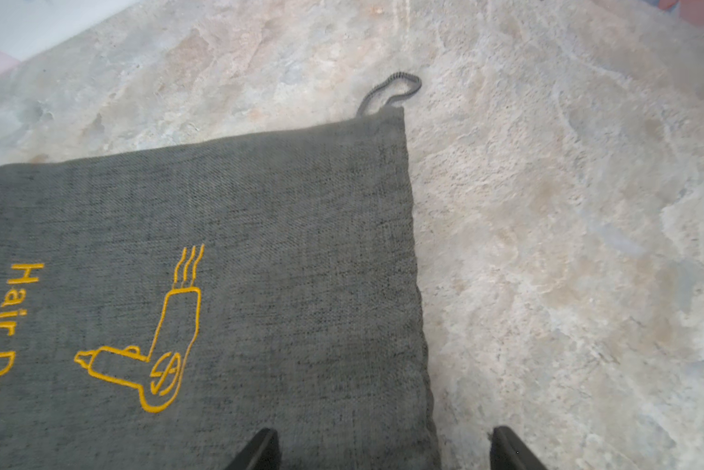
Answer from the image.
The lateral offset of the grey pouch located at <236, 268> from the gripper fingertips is 69 mm to the left.
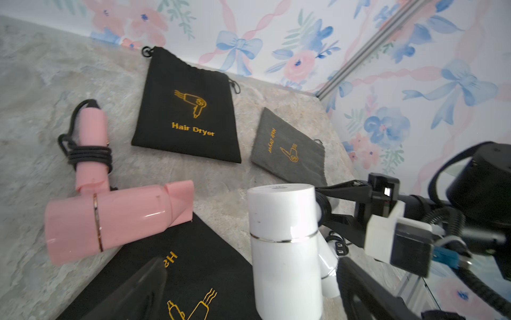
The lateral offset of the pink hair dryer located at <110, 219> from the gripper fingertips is 161 mm to the left.
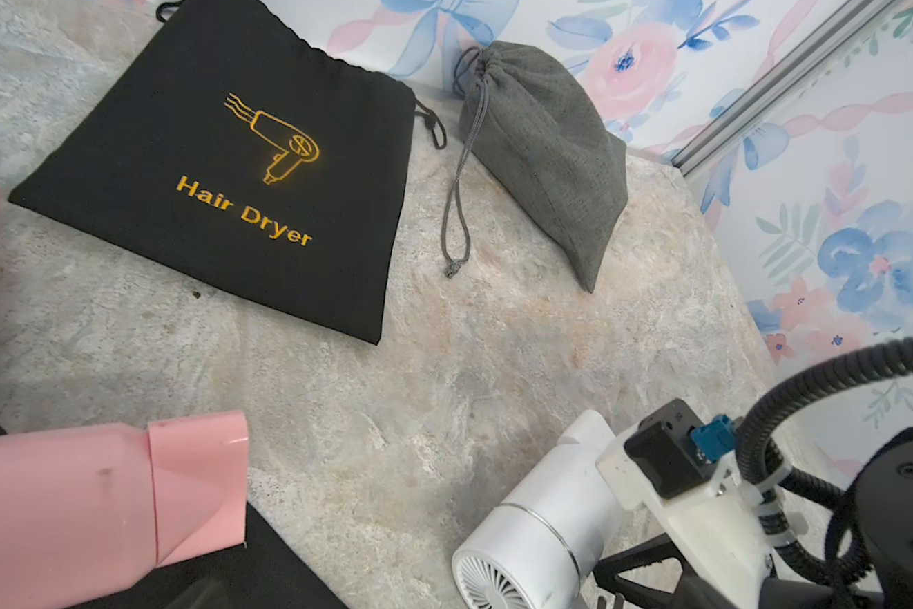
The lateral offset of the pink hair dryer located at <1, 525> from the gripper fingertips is 154 mm to the left.
